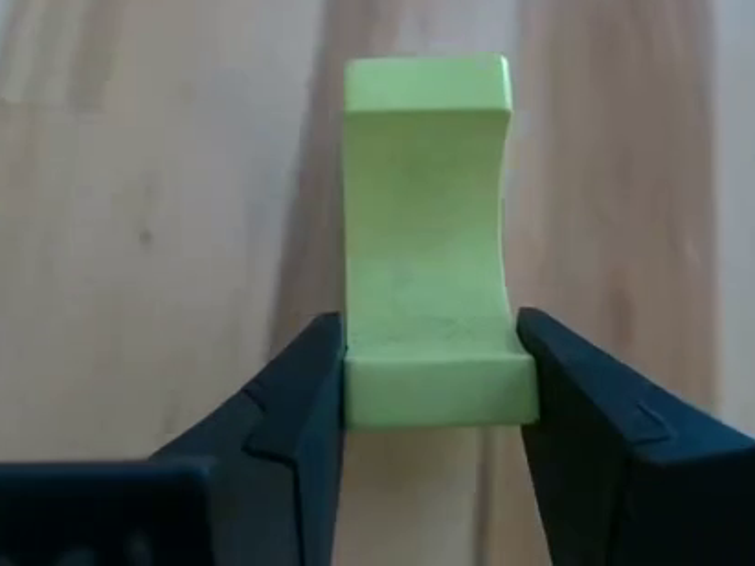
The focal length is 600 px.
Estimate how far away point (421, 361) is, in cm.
9.3
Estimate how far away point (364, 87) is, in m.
0.10
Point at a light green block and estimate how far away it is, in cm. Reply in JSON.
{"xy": [438, 361], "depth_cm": 9.2}
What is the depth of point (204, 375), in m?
0.12
